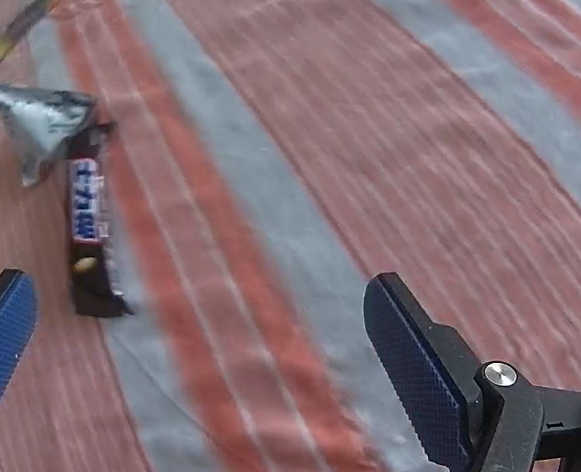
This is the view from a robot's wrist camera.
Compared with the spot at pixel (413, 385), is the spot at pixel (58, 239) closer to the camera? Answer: No.
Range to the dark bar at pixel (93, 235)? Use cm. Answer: ~18.7 cm.
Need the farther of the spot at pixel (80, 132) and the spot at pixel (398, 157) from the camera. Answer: The spot at pixel (80, 132).
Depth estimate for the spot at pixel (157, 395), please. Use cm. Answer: ~17.3 cm.
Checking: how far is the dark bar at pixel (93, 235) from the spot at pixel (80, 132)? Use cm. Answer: ~6.2 cm.
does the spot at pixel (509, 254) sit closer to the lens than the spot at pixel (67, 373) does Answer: Yes.
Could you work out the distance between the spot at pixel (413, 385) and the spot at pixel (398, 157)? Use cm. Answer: ~11.0 cm.
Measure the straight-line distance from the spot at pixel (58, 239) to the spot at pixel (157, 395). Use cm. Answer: ~9.7 cm.
